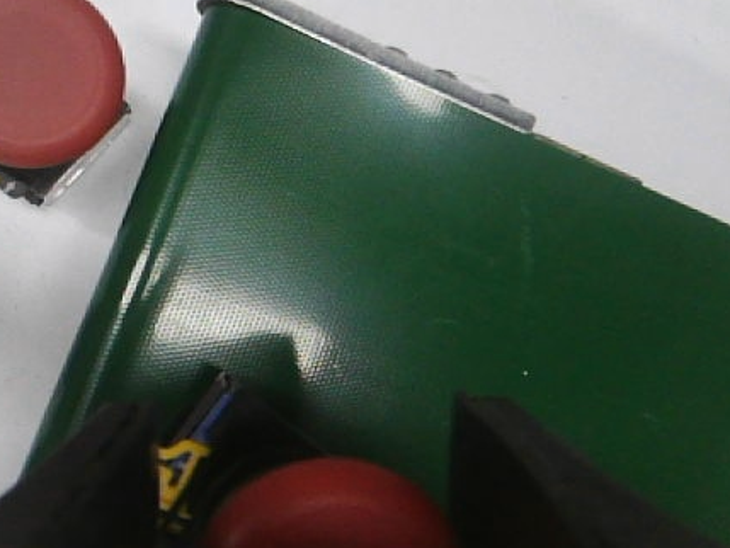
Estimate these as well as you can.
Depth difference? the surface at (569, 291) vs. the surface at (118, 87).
33 millimetres
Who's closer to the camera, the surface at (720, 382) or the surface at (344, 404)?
The surface at (344, 404)
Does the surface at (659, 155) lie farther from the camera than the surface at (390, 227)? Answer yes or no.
Yes
